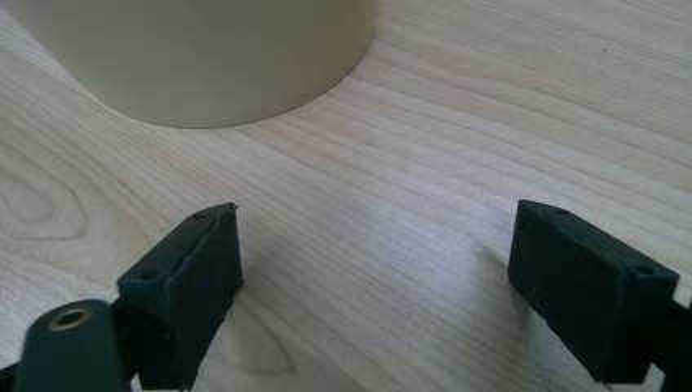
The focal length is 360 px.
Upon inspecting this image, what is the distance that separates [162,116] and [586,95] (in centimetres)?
15.6

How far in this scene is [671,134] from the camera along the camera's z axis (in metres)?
0.125

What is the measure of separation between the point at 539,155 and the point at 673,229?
1.71 inches

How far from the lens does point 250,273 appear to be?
0.101 meters

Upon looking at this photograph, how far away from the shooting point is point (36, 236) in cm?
10.7

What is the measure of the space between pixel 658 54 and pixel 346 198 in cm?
14.5

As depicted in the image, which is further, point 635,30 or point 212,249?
point 635,30

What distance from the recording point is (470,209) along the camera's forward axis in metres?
0.111

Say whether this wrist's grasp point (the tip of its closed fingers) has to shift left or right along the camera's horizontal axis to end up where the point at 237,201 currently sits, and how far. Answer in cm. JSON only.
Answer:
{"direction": "left", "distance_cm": 4.3}

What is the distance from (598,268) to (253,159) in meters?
0.099

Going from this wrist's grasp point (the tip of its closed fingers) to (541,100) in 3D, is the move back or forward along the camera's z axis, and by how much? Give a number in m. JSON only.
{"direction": "forward", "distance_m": 0.021}

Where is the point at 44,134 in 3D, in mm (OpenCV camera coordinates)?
(-107, -22, 126)

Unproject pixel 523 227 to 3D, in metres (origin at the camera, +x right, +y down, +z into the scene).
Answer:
(0.042, 0.008, 0.083)

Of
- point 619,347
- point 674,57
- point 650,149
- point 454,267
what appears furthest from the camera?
point 674,57

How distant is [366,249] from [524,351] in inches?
1.94

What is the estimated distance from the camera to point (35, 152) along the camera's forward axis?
0.122m

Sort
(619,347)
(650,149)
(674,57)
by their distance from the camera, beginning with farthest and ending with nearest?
(674,57) → (650,149) → (619,347)

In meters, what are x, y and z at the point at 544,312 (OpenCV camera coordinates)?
(0.043, 0.025, 0.077)

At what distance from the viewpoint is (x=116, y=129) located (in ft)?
0.415

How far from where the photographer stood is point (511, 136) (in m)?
0.125

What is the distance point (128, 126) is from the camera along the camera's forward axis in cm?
12.7

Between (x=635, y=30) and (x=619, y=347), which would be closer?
(x=619, y=347)

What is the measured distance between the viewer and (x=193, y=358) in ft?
0.200

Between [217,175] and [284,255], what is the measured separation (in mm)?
37

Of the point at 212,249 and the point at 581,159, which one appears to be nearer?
the point at 212,249

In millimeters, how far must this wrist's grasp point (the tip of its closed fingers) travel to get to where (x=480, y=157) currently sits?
43

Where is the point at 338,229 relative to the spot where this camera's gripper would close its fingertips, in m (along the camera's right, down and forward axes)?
(-0.011, 0.004, -0.005)
